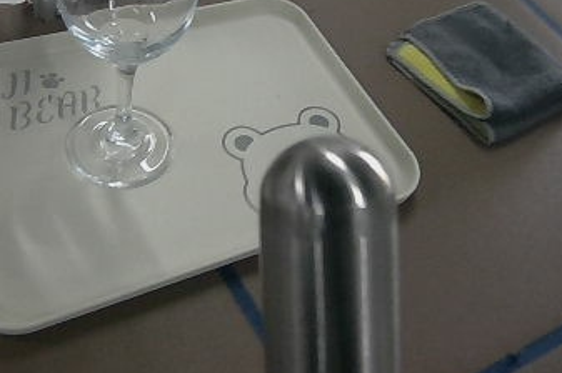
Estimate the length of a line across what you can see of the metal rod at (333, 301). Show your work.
Real size ≈ 2.1 cm
Edge pixels: (263, 303), (395, 300)
Size in the image = √((395 - 263)² + (303 - 300)²) = 132 px
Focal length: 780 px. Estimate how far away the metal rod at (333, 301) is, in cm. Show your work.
Depth = focal length × real size / size in the image = 780 × 2.1 / 132 = 12.4 cm
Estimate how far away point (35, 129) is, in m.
0.509
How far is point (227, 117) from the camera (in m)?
0.547
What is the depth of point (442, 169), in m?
0.551
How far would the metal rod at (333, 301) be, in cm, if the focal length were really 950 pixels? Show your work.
Depth = focal length × real size / size in the image = 950 × 2.1 / 132 = 15.1 cm
